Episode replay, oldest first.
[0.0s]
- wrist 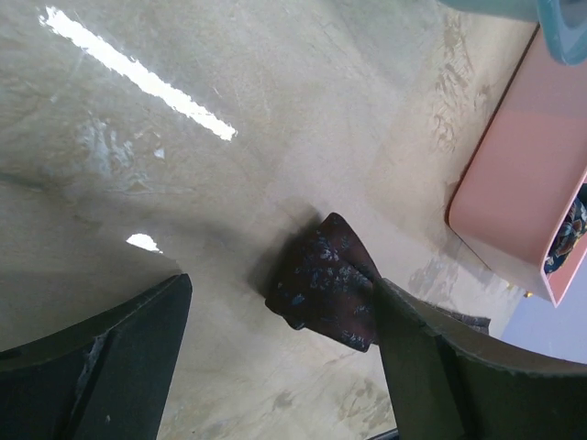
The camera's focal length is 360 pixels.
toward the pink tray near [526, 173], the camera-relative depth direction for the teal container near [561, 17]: farther
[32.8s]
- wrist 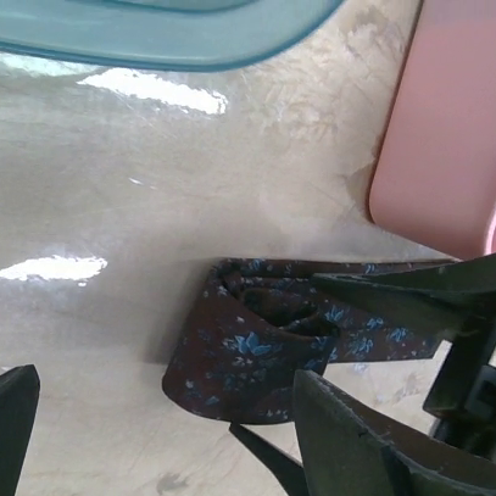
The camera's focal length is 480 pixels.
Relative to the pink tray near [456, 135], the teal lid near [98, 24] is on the left in the image.
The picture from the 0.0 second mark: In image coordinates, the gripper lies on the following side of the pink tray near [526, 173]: left.
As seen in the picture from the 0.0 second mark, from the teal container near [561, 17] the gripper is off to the left.
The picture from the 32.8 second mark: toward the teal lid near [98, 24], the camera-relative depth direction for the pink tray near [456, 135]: closer
